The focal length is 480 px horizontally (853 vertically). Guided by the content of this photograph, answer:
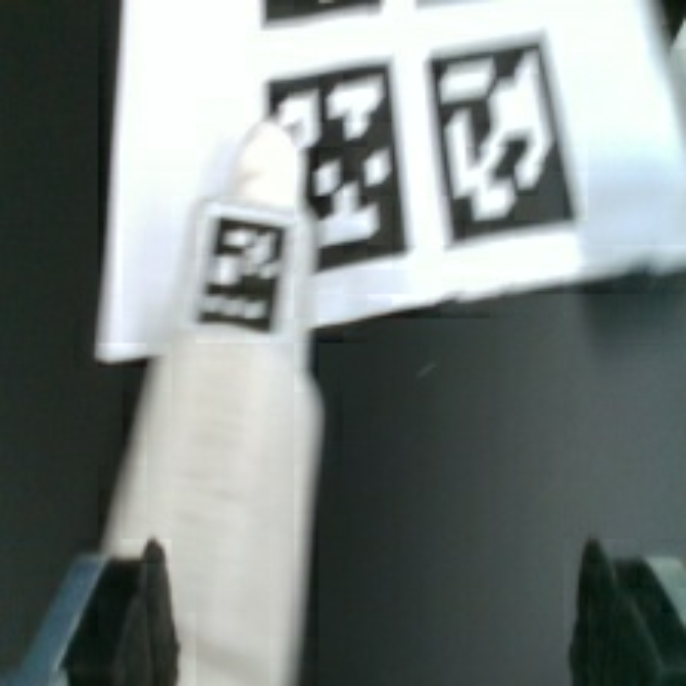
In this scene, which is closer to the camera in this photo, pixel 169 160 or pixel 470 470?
pixel 470 470

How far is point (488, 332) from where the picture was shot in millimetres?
158

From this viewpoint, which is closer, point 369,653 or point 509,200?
point 369,653

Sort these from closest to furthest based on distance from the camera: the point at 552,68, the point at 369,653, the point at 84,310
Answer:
the point at 369,653 → the point at 84,310 → the point at 552,68

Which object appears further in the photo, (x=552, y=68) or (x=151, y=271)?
(x=552, y=68)

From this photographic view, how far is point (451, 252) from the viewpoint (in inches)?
6.46

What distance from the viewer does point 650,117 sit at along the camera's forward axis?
0.599 feet

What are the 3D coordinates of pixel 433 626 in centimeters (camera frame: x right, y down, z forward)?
(2.4, 4.5, 13.5)

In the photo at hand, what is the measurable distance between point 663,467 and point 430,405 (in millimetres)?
73

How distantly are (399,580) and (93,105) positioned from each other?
0.140 meters

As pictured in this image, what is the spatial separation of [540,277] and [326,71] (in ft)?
0.286

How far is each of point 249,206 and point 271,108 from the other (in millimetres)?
58

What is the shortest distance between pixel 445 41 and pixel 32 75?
0.500 ft

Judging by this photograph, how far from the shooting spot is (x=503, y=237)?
0.167 m

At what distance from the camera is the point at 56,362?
0.149 m

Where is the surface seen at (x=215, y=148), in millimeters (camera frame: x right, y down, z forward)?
(-46, -38, 171)

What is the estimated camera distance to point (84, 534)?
13.7 cm

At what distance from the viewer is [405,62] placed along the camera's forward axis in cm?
18.3

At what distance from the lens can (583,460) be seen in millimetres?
149

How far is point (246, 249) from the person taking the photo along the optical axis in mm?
121

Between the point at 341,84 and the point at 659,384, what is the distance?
0.122 metres

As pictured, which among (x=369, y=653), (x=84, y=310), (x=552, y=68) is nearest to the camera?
(x=369, y=653)

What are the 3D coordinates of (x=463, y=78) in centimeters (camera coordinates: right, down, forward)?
(4.4, -5.5, 18.3)
